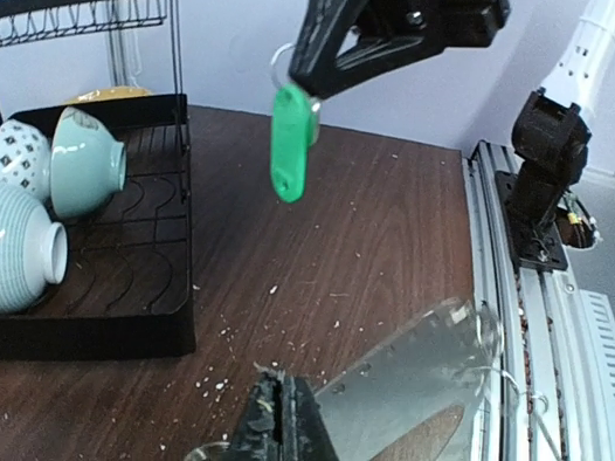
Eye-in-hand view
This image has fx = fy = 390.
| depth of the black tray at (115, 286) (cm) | 33 |
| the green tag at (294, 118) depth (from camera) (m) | 0.15 |
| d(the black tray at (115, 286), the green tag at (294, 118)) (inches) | 10 |
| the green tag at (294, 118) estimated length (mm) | 47 |
